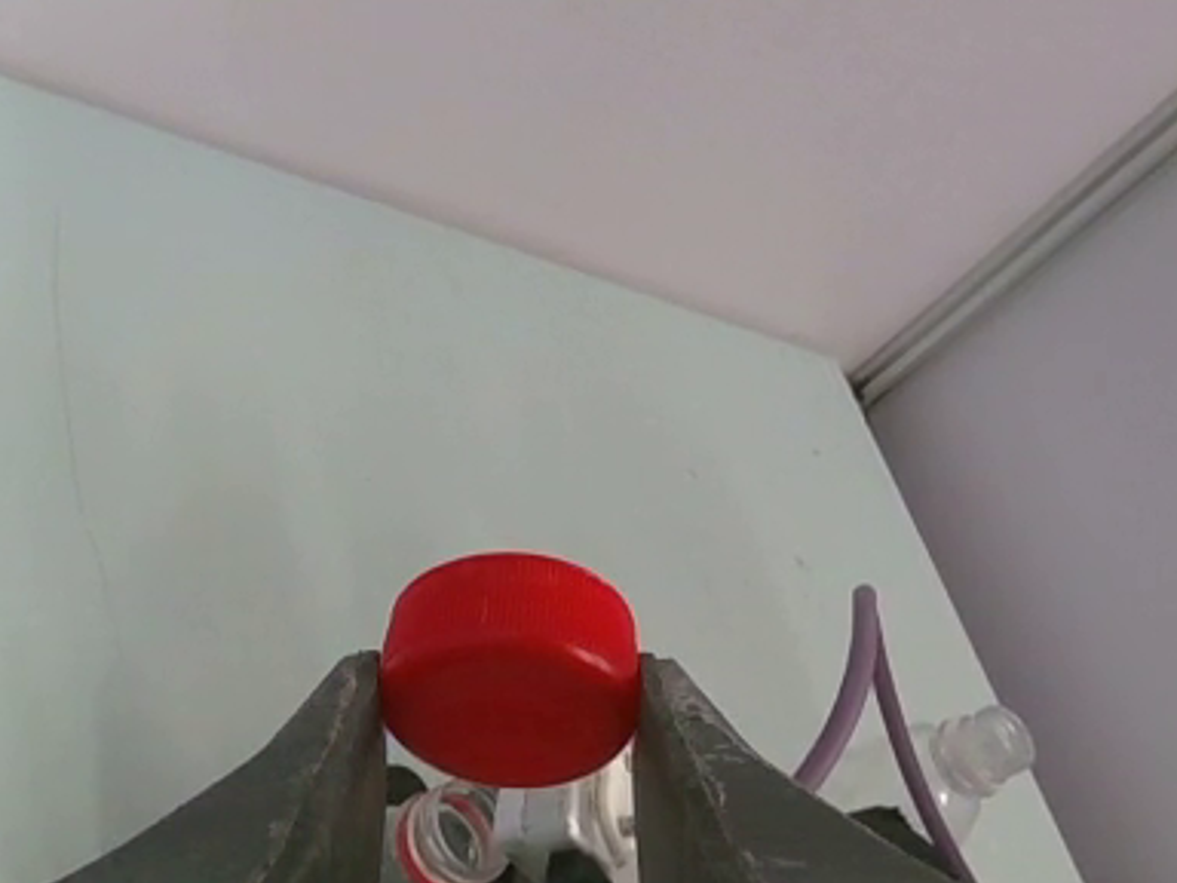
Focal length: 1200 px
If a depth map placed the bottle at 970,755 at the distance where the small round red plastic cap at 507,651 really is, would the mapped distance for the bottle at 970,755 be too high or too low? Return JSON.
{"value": "too low"}
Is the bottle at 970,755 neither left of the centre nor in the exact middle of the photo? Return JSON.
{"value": "yes"}
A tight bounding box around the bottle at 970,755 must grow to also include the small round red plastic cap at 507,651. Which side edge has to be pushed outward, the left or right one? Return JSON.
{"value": "left"}
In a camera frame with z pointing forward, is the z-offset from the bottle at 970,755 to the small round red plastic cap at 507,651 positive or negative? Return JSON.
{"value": "negative"}
